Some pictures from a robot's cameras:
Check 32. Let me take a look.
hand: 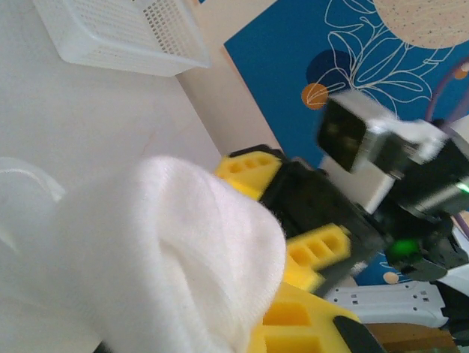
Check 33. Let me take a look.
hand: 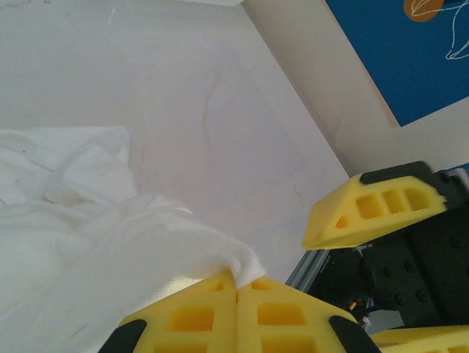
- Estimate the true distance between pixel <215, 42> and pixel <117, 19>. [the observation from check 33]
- 17.8 centimetres
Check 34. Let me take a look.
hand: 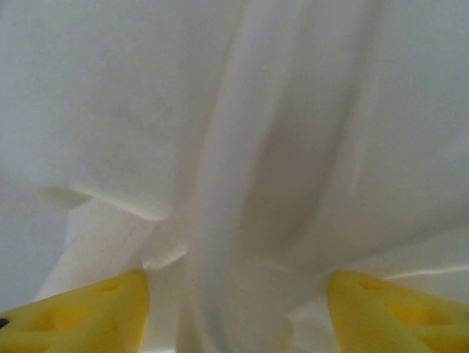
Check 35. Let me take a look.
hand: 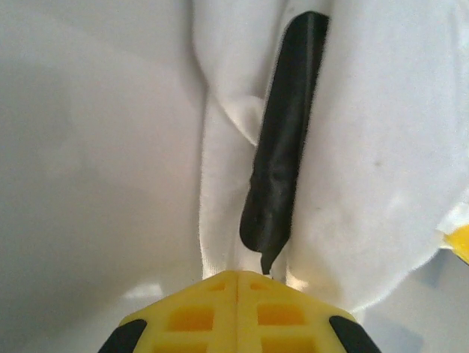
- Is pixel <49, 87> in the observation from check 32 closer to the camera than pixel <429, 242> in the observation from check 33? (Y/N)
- N
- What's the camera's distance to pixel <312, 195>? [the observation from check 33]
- 55.1 centimetres
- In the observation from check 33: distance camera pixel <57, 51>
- 33.5 centimetres
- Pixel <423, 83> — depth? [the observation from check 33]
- 56.6 centimetres
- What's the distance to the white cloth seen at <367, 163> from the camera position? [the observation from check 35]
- 9.6 centimetres
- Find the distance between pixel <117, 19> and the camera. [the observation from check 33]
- 40.5 centimetres
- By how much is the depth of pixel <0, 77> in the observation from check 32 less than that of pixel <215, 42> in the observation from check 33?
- 14.8 centimetres
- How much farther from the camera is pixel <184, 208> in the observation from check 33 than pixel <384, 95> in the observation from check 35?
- 27.0 centimetres
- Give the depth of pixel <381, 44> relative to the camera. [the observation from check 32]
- 60.9 centimetres
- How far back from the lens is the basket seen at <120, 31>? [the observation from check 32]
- 61.9 centimetres
